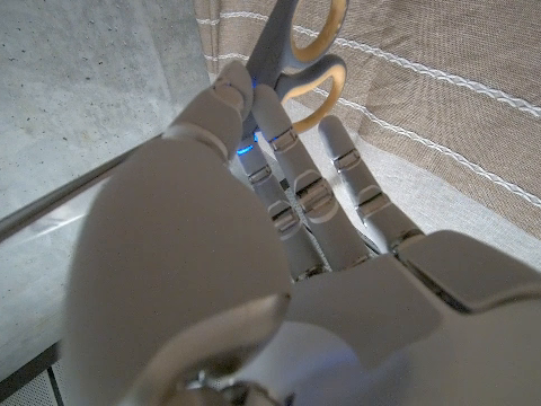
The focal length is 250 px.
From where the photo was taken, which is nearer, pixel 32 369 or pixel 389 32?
pixel 389 32

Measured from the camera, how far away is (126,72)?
2.748 feet

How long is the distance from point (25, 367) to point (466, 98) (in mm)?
1863

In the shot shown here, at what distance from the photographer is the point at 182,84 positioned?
3.211 ft

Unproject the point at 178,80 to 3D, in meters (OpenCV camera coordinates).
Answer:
(-0.339, -0.418, 0.964)

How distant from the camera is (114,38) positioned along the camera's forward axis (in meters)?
0.774

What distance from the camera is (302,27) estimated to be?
582 mm

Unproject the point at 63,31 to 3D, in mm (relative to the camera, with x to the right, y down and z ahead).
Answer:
(-538, -412, 693)

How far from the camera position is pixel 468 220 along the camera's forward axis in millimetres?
475

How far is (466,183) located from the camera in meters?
0.448

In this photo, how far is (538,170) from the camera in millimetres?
361

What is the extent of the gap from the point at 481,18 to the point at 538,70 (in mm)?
98

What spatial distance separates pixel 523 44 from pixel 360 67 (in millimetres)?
254

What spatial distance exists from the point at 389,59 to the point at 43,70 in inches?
33.97

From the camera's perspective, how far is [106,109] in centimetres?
85.3

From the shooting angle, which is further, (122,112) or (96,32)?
(122,112)

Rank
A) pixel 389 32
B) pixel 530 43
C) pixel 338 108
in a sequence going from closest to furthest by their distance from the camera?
pixel 530 43 < pixel 389 32 < pixel 338 108
